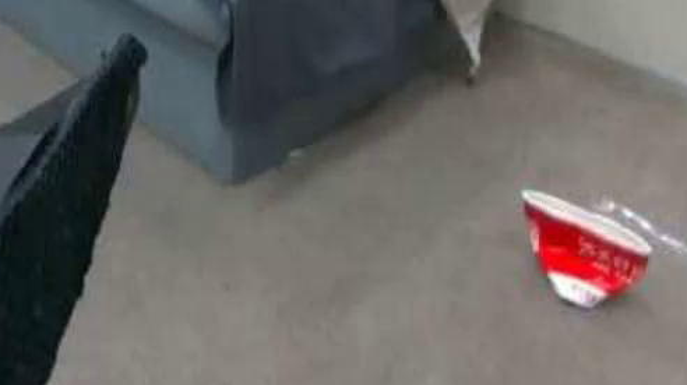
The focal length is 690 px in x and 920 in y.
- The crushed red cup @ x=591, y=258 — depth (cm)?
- Roughly 81.6 centimeters.
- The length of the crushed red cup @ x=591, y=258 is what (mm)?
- Approximately 131 millimeters.
